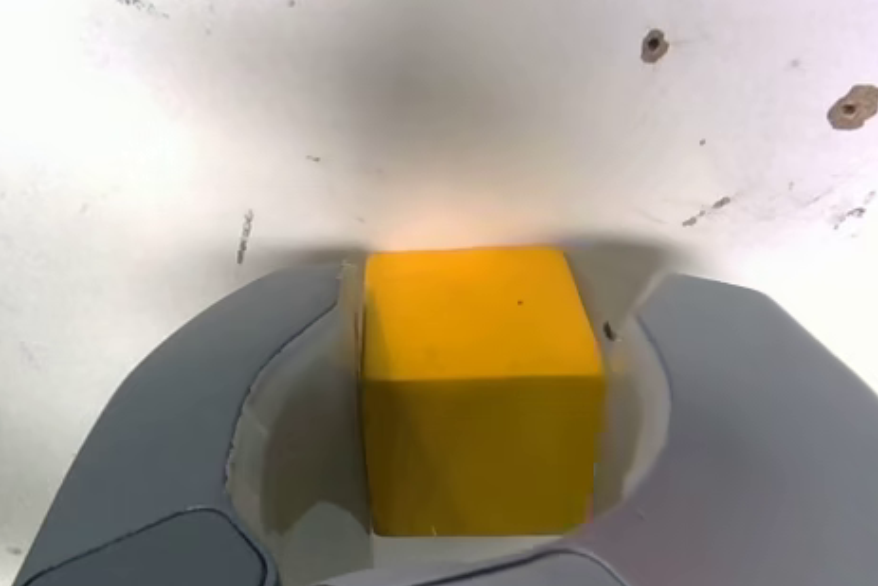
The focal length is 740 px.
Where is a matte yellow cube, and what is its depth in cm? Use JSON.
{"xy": [484, 368], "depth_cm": 11.7}
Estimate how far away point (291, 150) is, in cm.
13.8
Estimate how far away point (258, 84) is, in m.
0.131
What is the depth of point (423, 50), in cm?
12.6
